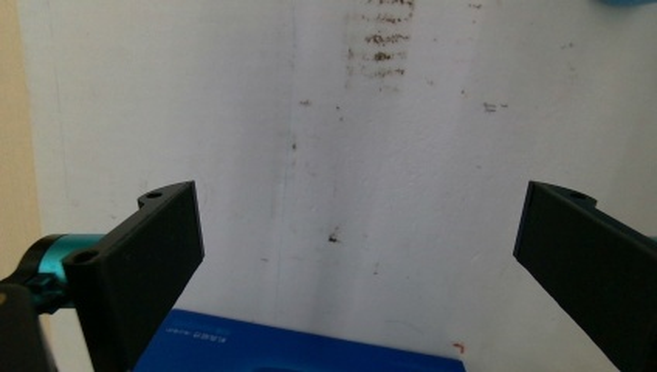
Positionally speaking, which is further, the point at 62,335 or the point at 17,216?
the point at 62,335

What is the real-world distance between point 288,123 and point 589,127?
20.4 centimetres

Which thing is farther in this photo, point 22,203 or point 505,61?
point 22,203

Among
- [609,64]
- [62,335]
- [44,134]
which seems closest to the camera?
[609,64]

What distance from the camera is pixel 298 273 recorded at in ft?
0.874

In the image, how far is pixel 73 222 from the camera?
0.276 m

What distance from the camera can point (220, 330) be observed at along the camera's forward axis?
0.886ft

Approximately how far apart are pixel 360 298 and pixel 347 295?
0.010 m

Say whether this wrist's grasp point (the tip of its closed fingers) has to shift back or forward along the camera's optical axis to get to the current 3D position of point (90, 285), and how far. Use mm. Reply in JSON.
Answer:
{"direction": "back", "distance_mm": 56}

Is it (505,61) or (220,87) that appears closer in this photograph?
(505,61)

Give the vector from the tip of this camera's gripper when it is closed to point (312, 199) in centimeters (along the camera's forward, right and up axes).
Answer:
(13.8, -2.2, -0.2)

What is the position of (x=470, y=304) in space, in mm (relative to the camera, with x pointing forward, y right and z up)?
(259, 109, -92)

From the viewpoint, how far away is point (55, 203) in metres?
0.274

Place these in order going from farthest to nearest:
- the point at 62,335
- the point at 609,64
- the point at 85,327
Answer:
the point at 62,335 > the point at 609,64 > the point at 85,327

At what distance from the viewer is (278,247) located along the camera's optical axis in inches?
10.35

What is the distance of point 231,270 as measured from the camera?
27.1cm

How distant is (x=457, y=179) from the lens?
0.783ft

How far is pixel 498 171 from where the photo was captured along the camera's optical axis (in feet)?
0.771

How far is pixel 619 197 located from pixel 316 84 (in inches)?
8.81

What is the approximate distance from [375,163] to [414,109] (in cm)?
4.6

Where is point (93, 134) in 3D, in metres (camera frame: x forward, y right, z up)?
(0.257, -0.181, 0.040)

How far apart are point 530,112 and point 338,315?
20.5 cm

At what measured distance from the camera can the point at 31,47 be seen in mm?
247

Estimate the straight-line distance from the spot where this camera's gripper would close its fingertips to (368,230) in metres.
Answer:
0.143

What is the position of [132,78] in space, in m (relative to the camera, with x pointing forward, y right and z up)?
(0.244, -0.144, 0.079)

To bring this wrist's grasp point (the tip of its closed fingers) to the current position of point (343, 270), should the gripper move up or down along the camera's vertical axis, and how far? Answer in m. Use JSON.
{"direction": "down", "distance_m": 0.058}

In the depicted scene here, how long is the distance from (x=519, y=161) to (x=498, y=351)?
152mm
